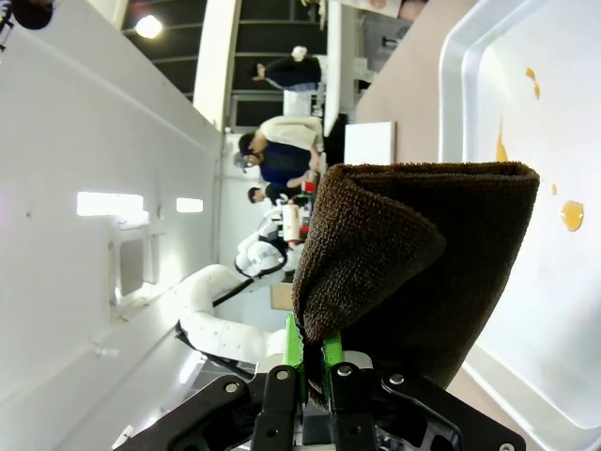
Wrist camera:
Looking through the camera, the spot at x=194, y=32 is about 519.7 cm away.
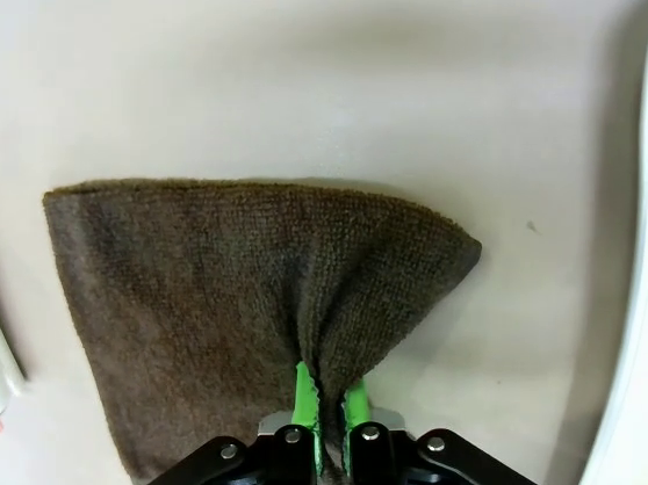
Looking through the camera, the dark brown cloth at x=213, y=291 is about 14.1 cm away.
